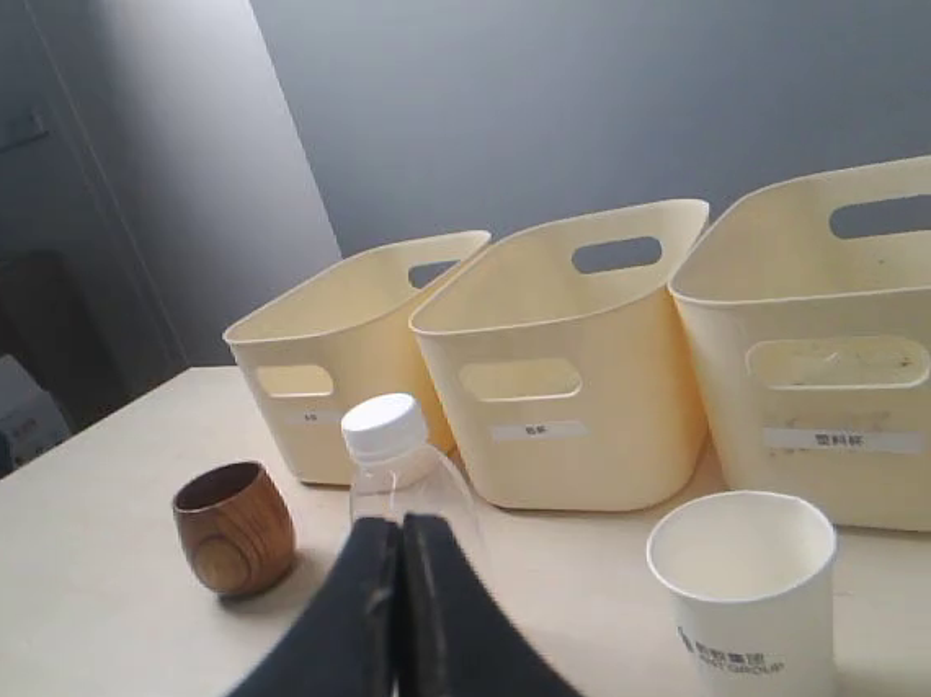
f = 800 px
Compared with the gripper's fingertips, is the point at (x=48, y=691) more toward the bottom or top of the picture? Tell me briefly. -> The point at (x=48, y=691) is nearer the bottom of the picture than the gripper's fingertips.
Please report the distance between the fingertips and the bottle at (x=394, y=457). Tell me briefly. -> Around 10.3 inches, I'd say.
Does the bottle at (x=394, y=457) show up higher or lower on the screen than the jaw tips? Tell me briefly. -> In the 2D image, the bottle at (x=394, y=457) appears higher than the jaw tips.
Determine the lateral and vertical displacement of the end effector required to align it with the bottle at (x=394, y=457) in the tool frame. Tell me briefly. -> Shift 0.1 inches to the left and 4.2 inches down.
